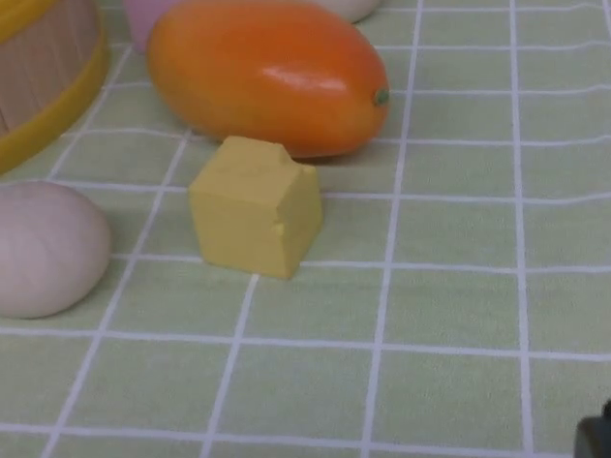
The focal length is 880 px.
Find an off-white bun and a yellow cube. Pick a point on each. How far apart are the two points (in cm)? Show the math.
Off-white bun: pixel (30, 247), depth ≈ 29.5 cm
Yellow cube: pixel (256, 206), depth ≈ 29.9 cm
Offset in the image plane ≈ 7.6 cm
Depth offset = 29.9 - 29.5 = 0.4 cm
Total distance = √(offset in the image plane² + depth offset²) = √(7.6² + 0.4²) = 7.6 cm
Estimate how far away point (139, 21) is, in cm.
43.2
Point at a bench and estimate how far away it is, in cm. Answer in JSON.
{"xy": [591, 196], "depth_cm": 34.3}
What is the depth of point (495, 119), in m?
0.386
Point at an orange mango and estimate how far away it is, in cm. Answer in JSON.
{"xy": [268, 76], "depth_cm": 33.8}
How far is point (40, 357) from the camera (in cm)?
30.0
